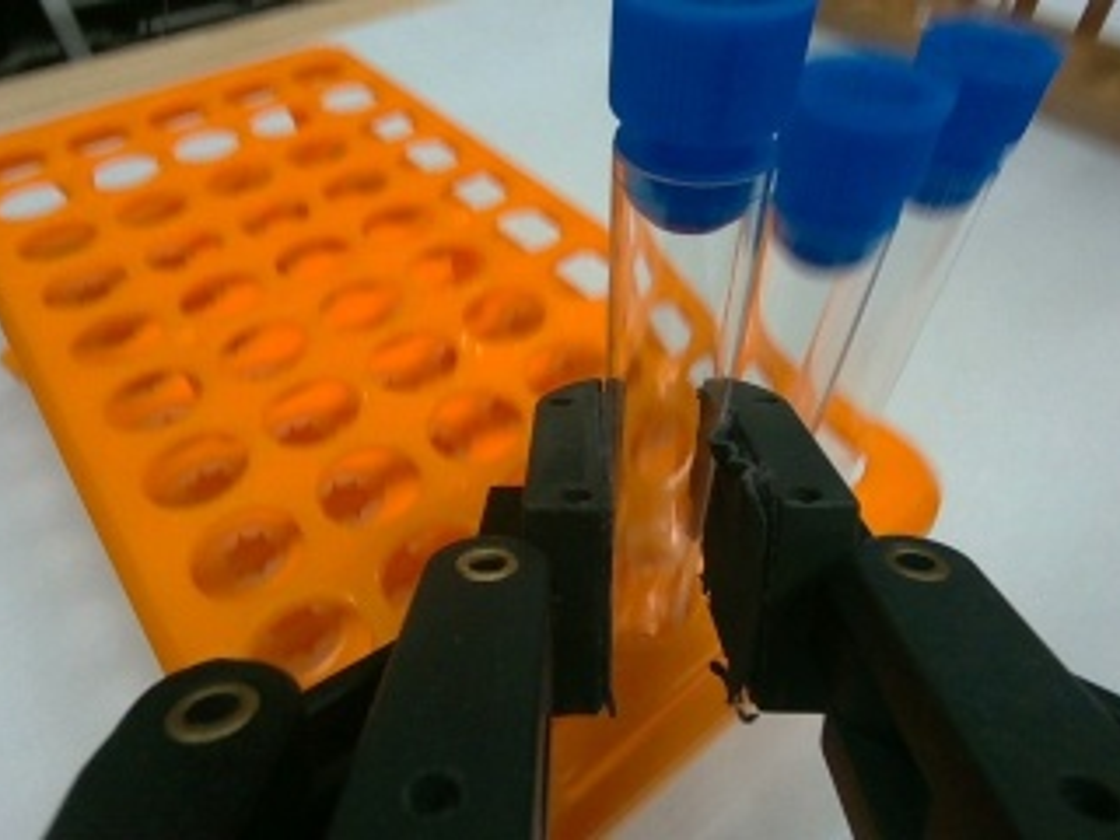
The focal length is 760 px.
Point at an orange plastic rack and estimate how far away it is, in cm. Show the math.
Position in the image: (292, 288)
Edges: (64, 450), (568, 205)
Apparent size = sqrt((568 - 64)^2 + (450 - 205)^2) = 560 px
Real size: about 12.2 cm
Distance = focal length * real size / apparent size = 760 * 12.2 / 560 = 16.6 cm
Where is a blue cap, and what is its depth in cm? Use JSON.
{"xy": [859, 134], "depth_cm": 7.1}
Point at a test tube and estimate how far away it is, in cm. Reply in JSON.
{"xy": [705, 57], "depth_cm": 5.5}
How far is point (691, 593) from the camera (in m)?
0.097
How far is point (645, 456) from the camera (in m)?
0.084
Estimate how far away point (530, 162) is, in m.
0.298
